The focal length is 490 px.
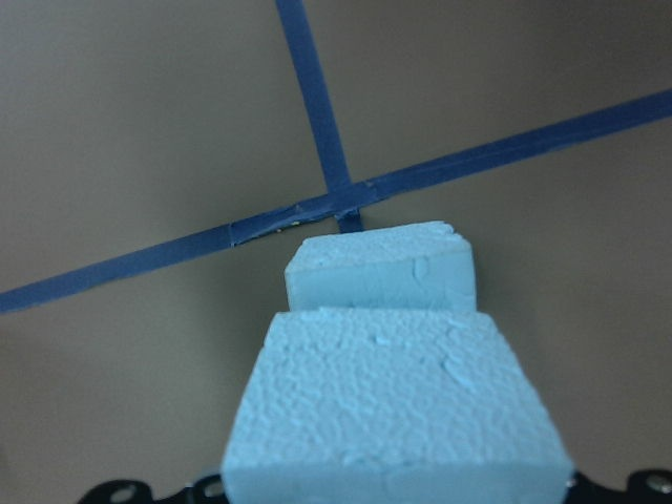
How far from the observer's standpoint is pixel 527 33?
188mm

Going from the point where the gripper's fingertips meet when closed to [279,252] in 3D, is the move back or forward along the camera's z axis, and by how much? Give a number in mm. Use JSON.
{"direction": "forward", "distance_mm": 47}

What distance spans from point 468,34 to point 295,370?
0.492 feet

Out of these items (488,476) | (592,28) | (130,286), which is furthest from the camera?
(130,286)

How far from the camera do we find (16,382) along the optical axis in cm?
22.9

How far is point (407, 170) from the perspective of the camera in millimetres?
199

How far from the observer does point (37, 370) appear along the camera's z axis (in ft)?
0.745

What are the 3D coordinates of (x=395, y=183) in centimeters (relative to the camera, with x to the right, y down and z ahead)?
(2.2, -2.8, 19.9)

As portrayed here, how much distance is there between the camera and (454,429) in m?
0.098

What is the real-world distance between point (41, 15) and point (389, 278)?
0.185m

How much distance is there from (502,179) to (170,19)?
15.0 cm

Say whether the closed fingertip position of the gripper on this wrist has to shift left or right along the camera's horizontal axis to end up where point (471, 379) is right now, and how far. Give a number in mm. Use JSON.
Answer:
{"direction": "right", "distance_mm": 18}

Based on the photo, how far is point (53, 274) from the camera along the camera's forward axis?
219 millimetres

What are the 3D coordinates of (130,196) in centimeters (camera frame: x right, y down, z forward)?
(-9.1, -2.4, 21.1)

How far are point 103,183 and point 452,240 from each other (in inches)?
5.96

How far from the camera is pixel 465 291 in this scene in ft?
0.486

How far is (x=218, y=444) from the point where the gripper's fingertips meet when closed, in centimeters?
10.0

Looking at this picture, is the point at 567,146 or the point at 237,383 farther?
the point at 237,383

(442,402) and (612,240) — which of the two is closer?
(442,402)

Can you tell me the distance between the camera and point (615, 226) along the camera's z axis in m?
0.197

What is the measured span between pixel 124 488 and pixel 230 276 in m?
0.088

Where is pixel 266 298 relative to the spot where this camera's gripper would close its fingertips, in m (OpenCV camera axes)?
(-0.044, -0.038, 0.052)

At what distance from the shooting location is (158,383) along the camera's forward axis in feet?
0.735

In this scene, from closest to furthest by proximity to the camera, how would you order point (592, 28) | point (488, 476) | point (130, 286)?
point (488, 476), point (592, 28), point (130, 286)

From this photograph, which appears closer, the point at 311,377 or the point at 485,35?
the point at 311,377

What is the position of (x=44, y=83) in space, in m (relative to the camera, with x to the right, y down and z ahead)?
(-0.126, -0.072, 0.206)

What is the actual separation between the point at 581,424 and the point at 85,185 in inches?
9.45
